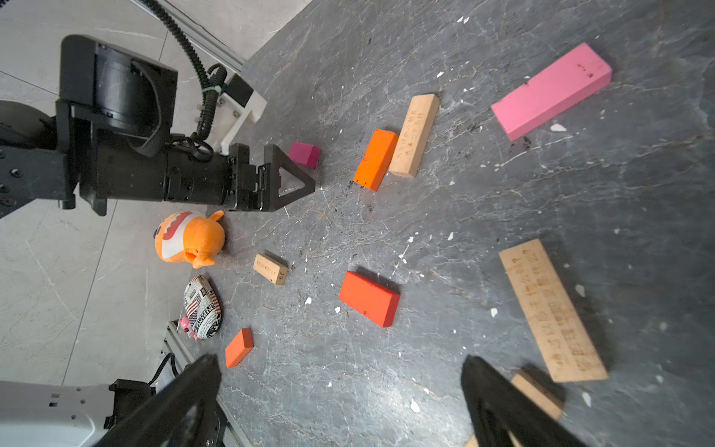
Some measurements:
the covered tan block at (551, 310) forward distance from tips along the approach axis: 5.2 centimetres
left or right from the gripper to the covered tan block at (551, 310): right
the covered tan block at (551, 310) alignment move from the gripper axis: right by 12.4 centimetres; down by 2.3 centimetres
